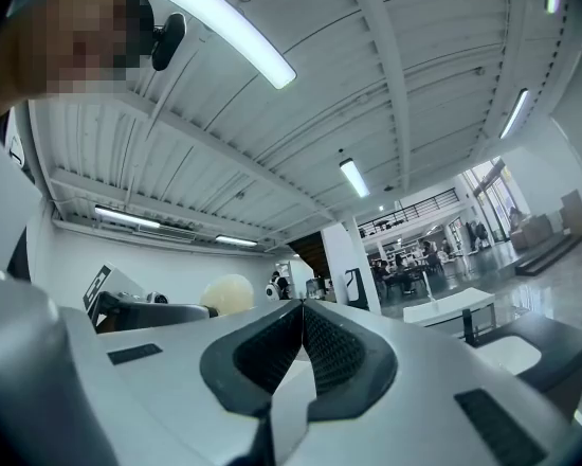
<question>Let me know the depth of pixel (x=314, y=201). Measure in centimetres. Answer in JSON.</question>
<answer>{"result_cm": 325.6}</answer>
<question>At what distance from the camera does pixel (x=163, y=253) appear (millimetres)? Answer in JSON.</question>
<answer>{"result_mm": 3381}</answer>
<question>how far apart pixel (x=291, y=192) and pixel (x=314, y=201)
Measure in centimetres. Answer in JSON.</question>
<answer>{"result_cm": 81.5}</answer>
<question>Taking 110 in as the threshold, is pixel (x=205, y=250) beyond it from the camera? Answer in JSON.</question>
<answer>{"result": true}</answer>
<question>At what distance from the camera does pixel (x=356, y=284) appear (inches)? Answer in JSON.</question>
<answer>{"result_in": 152.5}</answer>
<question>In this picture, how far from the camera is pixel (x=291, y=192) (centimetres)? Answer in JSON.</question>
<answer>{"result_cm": 260.4}</answer>
